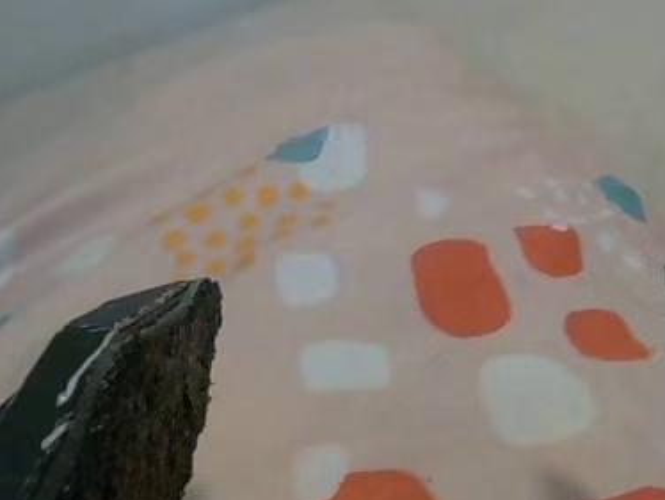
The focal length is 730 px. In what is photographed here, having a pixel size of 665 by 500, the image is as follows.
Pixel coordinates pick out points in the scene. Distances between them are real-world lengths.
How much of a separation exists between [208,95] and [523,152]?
0.147 meters

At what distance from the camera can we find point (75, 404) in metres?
0.071

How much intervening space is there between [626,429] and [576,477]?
0.017m

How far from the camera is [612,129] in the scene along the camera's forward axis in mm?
473

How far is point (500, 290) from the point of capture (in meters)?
0.199

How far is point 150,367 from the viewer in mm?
85

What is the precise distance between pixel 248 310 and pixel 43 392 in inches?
5.12

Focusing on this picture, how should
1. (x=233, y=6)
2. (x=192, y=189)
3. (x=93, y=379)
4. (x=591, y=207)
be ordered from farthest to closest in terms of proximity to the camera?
(x=233, y=6) → (x=192, y=189) → (x=591, y=207) → (x=93, y=379)

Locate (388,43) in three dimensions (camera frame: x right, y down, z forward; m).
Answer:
(0.025, -0.092, 0.326)

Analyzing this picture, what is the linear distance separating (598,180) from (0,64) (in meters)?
0.781

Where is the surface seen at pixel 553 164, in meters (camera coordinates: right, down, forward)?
(0.071, -0.027, 0.232)

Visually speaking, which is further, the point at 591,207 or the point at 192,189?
the point at 192,189

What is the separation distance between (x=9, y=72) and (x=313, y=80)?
668mm

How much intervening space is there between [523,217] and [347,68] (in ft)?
0.363

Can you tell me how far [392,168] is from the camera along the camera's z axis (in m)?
0.235

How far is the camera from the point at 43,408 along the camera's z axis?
0.235 feet

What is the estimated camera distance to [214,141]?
0.273 metres

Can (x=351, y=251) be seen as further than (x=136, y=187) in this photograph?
No

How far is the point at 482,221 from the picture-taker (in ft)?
0.713

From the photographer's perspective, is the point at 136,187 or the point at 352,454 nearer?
the point at 352,454

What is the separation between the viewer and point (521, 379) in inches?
6.94

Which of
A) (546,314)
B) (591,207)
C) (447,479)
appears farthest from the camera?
(591,207)

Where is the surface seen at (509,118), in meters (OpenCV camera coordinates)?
(0.062, -0.046, 0.253)
